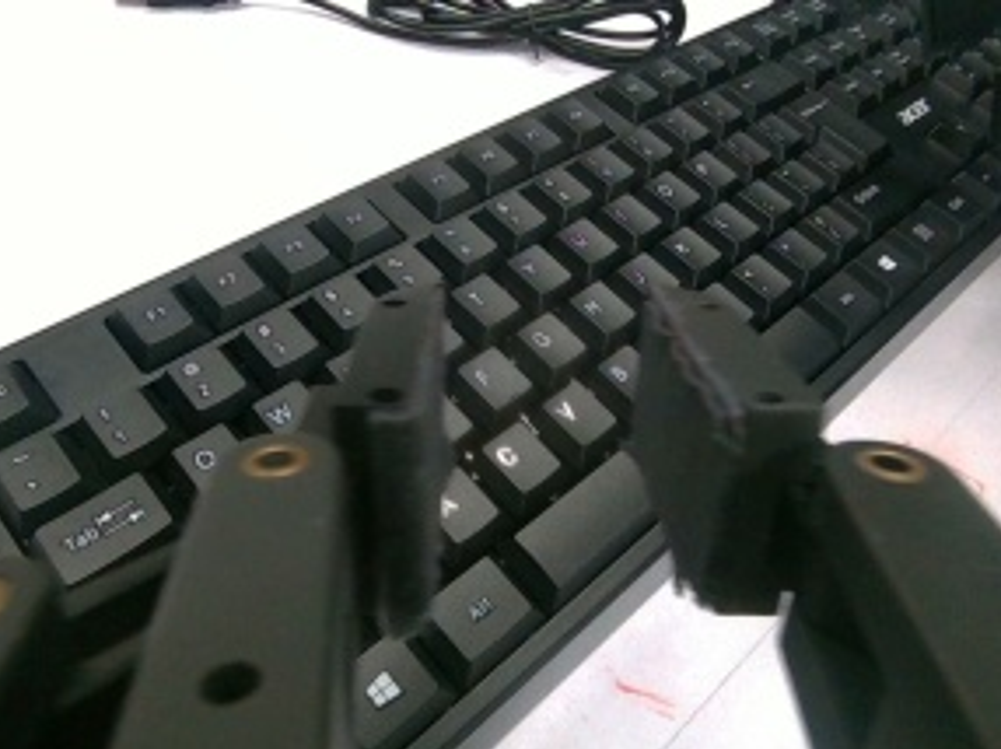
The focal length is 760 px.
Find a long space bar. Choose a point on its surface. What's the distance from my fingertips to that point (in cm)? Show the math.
Where the fingertips would meet: at (523, 387), depth: about 10.8 cm
Long space bar: at (589, 526), depth: about 16.2 cm
Forward = object depth - fingertip depth = 16.2 - 10.8 = 5.4 cm
Right of the fingertips: about 1.7 cm
Down from the fingertips: about 2.7 cm
Total distance = sqrt(forward^2 + right^2 + down^2) = sqrt(5.4^2 + 1.7^2 + 2.7^2) = 6.3 cm
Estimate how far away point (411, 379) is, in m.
0.083
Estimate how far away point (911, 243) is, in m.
0.232
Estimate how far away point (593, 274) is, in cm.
20.5
